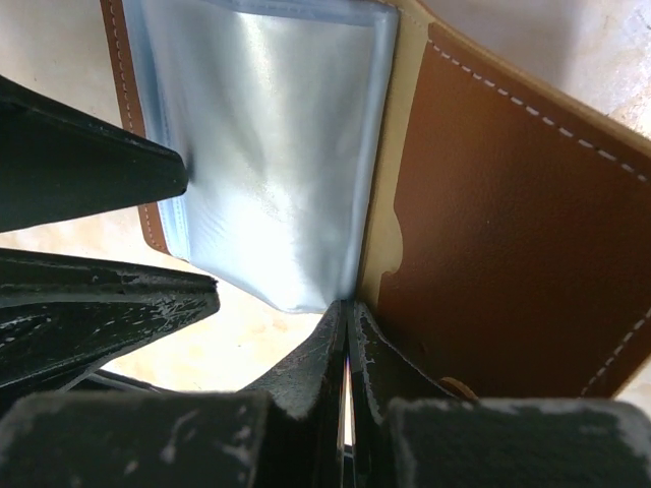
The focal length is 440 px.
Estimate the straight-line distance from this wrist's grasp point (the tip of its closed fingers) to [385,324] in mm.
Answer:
25

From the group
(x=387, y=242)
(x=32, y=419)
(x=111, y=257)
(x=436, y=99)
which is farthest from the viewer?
(x=111, y=257)

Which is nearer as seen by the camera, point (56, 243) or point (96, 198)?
point (96, 198)

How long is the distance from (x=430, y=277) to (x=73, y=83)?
0.133m

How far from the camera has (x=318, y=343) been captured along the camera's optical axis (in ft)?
0.336

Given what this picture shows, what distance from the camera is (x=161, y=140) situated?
0.452ft

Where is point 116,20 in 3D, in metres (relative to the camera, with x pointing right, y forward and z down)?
(-0.058, 0.128, -0.063)

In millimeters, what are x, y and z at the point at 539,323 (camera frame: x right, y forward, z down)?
(37, 73, 14)

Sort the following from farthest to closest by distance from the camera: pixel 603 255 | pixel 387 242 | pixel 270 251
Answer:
pixel 270 251, pixel 387 242, pixel 603 255

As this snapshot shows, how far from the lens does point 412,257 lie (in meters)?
0.105

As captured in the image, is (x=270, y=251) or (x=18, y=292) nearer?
(x=18, y=292)

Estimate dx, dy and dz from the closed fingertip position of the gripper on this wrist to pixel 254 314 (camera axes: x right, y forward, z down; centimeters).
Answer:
(-3.6, 2.8, 0.7)

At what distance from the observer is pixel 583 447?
0.098 feet

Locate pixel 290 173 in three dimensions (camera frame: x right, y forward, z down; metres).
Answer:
(-0.009, 0.118, -0.019)

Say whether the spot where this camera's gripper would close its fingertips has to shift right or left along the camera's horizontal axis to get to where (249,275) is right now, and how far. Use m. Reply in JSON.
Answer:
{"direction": "left", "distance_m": 0.033}

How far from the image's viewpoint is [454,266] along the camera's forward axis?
0.298ft

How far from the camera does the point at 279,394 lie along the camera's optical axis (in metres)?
0.073

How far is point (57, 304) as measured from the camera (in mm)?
87

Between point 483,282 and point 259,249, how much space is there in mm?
75

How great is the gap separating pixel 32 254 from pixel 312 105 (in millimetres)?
65

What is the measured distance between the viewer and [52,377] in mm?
101

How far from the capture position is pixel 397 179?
10.5 cm

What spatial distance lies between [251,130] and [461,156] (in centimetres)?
5.6

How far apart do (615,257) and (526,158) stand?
2.1 centimetres

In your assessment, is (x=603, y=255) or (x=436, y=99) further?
(x=436, y=99)

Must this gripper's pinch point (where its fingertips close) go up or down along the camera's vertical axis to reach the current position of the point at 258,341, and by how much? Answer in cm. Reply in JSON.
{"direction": "down", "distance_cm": 1.9}

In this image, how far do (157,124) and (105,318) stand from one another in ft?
0.215
